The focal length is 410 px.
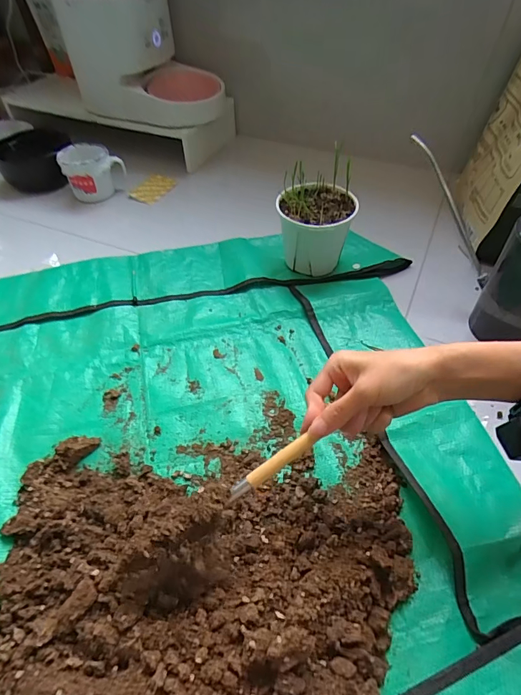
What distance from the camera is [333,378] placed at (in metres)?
0.353

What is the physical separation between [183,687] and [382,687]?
154 mm

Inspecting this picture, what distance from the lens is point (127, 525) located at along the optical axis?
385mm

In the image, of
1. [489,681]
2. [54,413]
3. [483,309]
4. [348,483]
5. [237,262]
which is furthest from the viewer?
[237,262]

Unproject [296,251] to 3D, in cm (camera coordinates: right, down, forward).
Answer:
(5.3, -14.1, 60.5)

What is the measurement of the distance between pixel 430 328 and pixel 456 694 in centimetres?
39.9

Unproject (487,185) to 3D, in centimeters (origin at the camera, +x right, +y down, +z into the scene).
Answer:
(34.2, -24.4, 62.2)

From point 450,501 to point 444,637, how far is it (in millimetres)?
111

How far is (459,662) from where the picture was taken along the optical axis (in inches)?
12.87

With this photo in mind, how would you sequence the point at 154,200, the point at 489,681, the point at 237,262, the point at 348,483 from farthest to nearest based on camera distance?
the point at 154,200
the point at 237,262
the point at 348,483
the point at 489,681

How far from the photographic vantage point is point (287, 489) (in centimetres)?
42.0

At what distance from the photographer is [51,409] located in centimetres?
48.2

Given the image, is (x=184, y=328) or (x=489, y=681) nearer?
(x=489, y=681)

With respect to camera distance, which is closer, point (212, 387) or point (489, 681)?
point (489, 681)

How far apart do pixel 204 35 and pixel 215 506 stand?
0.981 m

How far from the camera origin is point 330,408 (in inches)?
13.00

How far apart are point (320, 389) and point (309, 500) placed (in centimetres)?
13.1

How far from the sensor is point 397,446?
1.434ft

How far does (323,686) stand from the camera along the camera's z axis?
0.304 meters

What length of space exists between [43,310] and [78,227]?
0.242 m

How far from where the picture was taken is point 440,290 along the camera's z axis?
614 millimetres

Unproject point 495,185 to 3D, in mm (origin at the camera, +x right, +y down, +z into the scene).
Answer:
(341, -235, 597)

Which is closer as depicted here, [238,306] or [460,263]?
[238,306]
